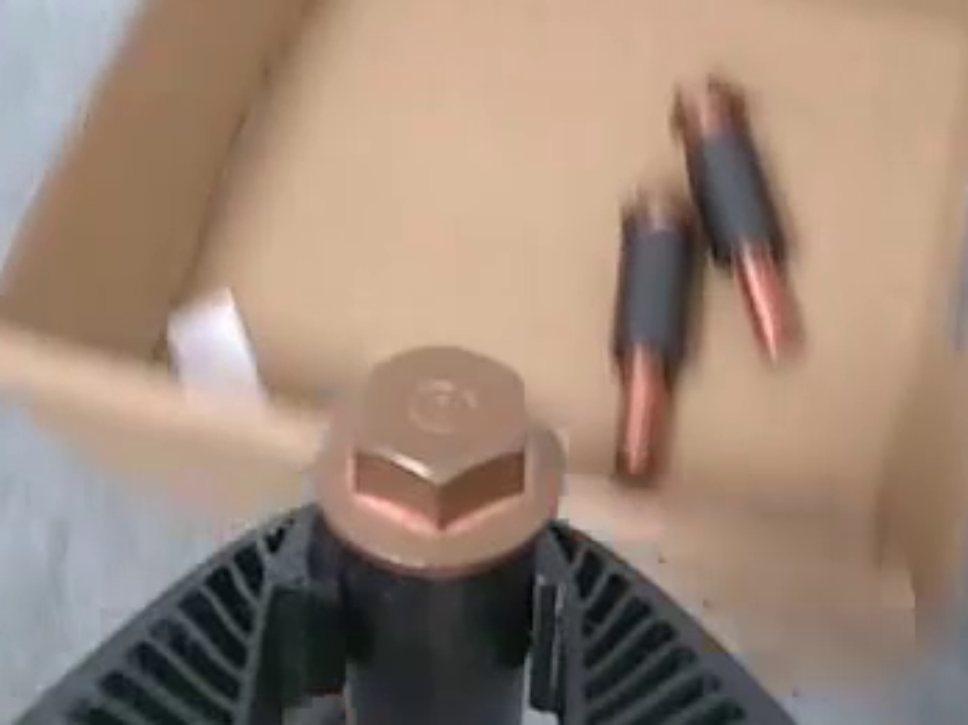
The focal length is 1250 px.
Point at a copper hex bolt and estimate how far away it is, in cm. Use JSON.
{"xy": [732, 188], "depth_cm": 30.6}
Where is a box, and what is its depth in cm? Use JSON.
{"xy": [377, 115], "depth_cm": 34.6}
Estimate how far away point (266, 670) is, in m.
0.106
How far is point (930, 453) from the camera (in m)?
0.252
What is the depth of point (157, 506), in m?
0.303
